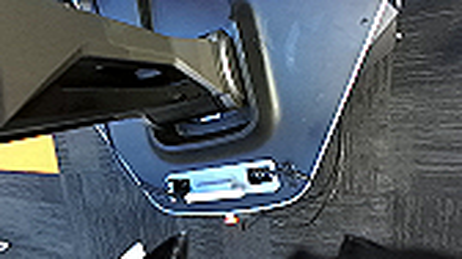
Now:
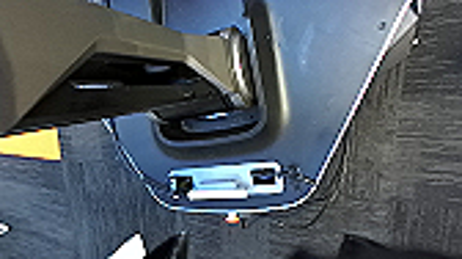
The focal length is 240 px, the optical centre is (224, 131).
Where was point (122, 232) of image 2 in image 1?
[123, 242]
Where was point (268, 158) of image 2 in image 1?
[262, 156]
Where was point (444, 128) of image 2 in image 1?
[435, 119]
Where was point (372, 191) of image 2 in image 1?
[369, 186]
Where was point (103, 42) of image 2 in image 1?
[90, 46]
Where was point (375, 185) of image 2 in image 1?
[372, 180]
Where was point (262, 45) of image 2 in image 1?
[249, 46]
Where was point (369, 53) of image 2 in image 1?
[353, 48]
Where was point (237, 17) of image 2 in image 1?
[224, 20]
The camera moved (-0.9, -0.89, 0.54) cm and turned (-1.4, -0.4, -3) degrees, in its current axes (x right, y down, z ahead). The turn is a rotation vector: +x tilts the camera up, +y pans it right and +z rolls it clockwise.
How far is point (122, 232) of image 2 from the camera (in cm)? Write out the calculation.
In image 1: (123, 242)
Lens distortion: small
Corrected for the turn = (123, 242) rotated by (1.4, 0.4, 3) degrees = (121, 229)
Disparity in y = 229 - 232 = -3 px, too small to triangulate
Depth ≈ 103.9 cm
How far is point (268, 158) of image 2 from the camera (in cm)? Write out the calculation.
In image 1: (262, 156)
Lens distortion: small
Corrected for the turn = (262, 156) rotated by (1.4, 0.4, 3) degrees = (262, 152)
Disparity in x = 262 - 268 = -6 px, too small to triangulate
Depth ≈ 41.5 cm
